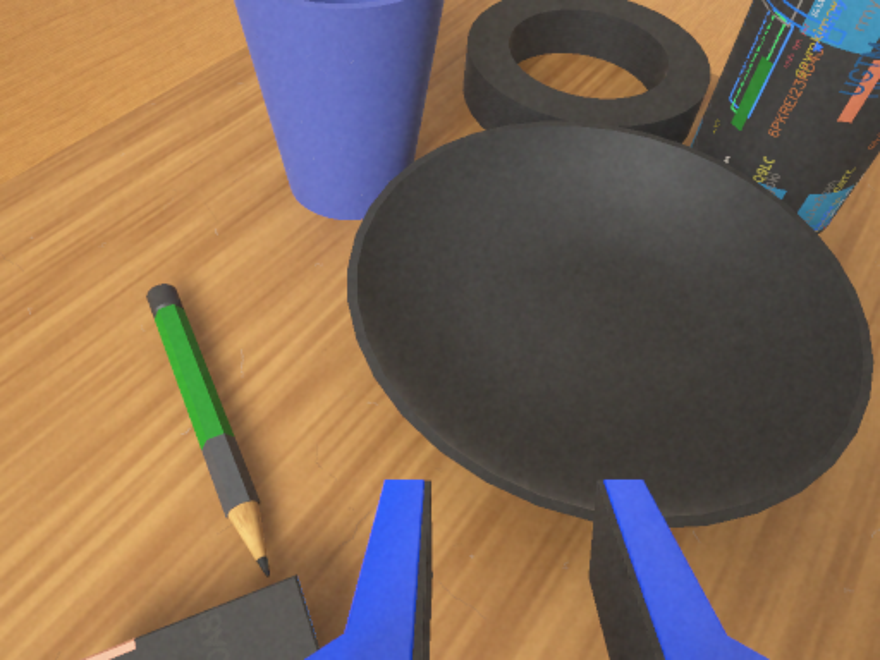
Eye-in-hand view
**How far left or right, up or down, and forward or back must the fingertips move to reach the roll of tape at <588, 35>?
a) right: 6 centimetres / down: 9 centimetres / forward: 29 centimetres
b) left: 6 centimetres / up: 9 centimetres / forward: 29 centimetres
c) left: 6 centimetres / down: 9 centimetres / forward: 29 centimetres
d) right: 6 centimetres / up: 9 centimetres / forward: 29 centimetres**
d

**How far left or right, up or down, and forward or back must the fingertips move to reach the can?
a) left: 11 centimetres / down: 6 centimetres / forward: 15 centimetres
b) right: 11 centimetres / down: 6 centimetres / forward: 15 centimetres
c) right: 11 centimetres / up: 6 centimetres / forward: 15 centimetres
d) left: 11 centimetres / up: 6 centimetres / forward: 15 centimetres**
c

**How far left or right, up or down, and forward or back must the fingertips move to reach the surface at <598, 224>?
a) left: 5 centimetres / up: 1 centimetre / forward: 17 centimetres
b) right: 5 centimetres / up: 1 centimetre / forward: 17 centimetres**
b

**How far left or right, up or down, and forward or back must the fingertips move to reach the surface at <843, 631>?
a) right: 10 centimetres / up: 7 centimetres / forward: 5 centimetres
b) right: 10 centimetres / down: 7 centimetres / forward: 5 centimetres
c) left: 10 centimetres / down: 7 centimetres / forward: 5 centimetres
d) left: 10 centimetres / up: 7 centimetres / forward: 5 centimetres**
b

